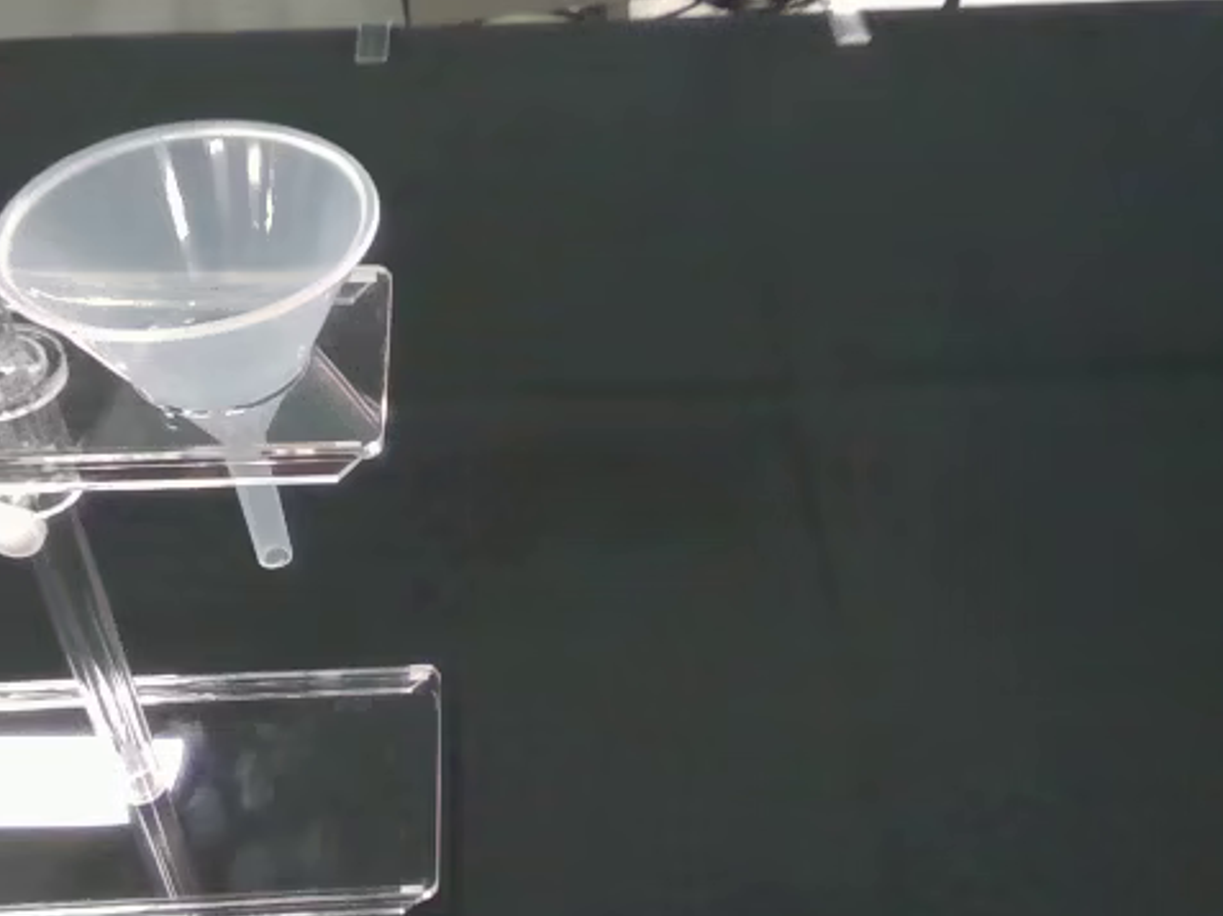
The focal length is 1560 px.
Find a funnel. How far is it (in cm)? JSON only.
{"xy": [191, 250], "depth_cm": 39.7}
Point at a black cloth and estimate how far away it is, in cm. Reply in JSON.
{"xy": [867, 506], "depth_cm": 62.4}
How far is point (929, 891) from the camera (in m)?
0.500
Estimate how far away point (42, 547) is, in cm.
43.2
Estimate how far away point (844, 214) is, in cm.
76.9
